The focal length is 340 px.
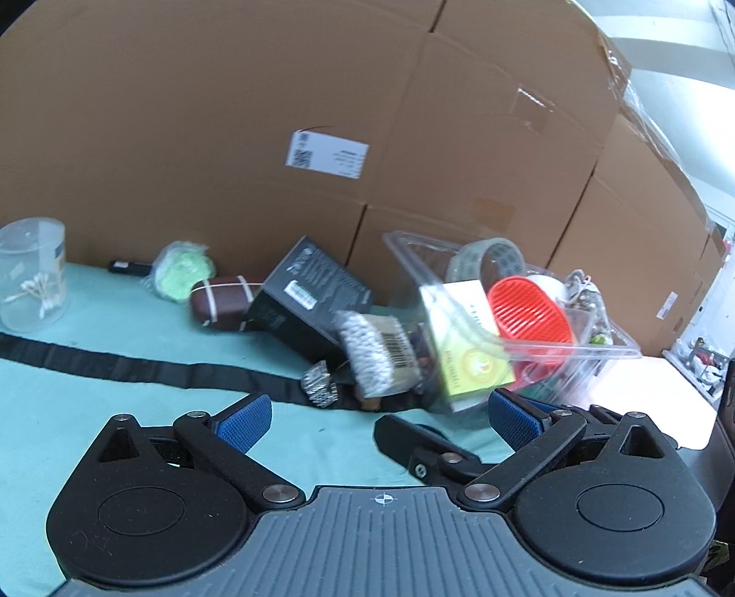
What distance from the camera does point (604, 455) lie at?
65mm

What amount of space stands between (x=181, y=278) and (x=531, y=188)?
0.470 m

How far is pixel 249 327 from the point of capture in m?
0.331

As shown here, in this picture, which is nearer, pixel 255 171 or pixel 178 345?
pixel 178 345

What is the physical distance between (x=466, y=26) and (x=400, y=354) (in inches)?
14.66

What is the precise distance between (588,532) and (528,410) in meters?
0.069

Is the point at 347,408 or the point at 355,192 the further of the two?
the point at 355,192

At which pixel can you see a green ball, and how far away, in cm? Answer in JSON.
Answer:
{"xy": [184, 271], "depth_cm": 33.7}

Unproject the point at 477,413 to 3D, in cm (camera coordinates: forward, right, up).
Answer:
(34.1, 10.3, -10.8)

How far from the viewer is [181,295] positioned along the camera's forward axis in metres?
0.333

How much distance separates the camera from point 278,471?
0.217m

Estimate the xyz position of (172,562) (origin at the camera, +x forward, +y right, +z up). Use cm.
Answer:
(3.6, -3.3, -4.0)

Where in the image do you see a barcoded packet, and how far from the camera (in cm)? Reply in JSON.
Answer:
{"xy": [381, 354], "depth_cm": 29.3}

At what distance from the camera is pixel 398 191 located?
38.9 cm

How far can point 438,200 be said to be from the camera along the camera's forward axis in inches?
16.14

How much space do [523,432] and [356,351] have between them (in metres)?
0.200

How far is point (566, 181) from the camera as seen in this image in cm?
44.6

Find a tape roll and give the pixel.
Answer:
[489, 260]

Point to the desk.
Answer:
(92, 429)

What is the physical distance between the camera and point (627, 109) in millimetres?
392

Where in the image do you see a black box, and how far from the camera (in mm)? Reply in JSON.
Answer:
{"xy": [313, 294], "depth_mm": 315}

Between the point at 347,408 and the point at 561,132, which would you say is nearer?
the point at 347,408

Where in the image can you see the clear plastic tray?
(611,352)
